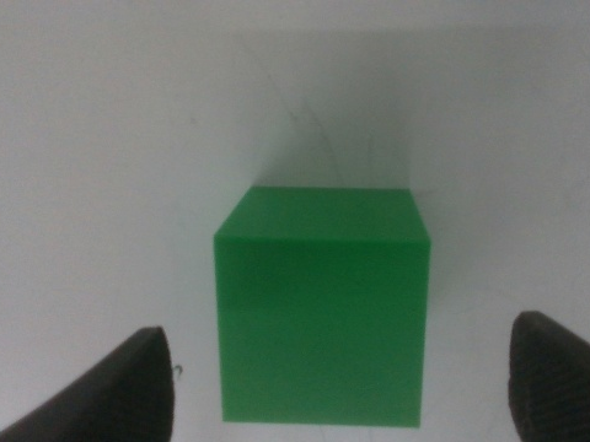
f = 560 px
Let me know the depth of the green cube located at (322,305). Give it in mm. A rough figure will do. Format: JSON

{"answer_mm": 125}

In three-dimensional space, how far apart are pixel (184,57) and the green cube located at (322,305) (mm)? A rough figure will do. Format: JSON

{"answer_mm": 82}

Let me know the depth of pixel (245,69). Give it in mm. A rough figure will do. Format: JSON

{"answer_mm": 158}

